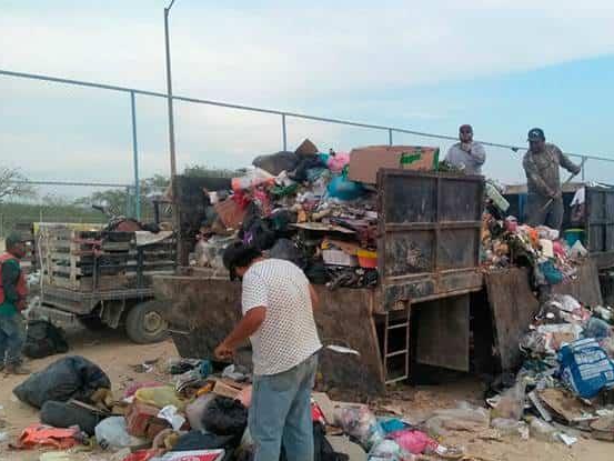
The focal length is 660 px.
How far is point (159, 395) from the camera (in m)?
5.250
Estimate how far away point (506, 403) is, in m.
5.469
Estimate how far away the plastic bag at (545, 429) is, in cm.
512.5
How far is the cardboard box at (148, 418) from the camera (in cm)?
487.1
